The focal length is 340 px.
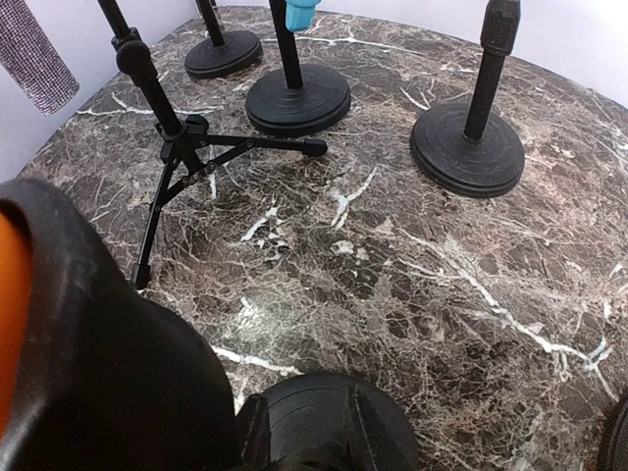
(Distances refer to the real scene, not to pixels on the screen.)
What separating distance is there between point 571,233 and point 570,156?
0.321ft

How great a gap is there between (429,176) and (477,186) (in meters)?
0.042

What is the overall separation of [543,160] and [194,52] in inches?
17.98

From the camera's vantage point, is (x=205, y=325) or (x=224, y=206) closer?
(x=205, y=325)

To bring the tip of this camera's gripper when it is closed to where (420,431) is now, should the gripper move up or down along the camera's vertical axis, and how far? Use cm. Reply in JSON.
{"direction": "down", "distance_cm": 6.9}

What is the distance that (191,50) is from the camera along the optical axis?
16.56 inches

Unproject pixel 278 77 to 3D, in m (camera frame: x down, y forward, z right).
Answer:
(-0.174, 0.339, -0.029)

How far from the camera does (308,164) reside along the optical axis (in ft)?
0.968

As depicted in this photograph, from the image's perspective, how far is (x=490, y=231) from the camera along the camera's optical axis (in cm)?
23.7

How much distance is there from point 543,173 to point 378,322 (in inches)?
8.39

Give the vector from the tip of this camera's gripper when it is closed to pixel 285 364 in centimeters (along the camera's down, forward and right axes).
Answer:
(3.2, 11.7, -1.4)

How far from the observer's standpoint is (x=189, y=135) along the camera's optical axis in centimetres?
24.9

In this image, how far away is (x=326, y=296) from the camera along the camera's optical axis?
23.1cm

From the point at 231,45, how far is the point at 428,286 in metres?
0.392

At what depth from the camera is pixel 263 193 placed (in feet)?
0.936

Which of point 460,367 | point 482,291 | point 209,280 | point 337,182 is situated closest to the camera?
point 460,367

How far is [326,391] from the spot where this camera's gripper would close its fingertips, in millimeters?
94

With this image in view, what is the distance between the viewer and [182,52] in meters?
0.460

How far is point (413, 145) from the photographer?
278 mm

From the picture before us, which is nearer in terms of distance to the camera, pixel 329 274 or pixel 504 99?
pixel 329 274

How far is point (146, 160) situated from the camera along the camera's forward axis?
0.334m

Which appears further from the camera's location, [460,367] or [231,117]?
[231,117]

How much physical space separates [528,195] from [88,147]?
50.4cm

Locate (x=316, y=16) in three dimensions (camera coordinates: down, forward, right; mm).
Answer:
(-351, 457, 18)

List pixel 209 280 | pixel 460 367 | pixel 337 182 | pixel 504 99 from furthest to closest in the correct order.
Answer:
pixel 504 99 > pixel 337 182 > pixel 209 280 > pixel 460 367

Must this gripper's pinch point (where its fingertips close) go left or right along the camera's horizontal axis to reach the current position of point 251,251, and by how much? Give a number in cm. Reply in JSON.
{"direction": "left", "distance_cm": 4.2}

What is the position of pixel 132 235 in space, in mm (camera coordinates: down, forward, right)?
(-1, 284, -160)
